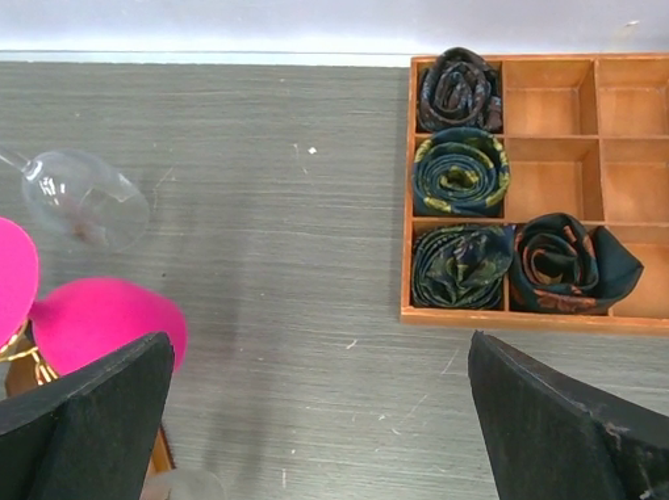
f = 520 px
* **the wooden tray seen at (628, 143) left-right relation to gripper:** Right.
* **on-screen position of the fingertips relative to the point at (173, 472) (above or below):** Above.
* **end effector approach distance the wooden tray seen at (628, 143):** 31.7 cm.
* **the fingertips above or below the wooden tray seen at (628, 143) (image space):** Below.
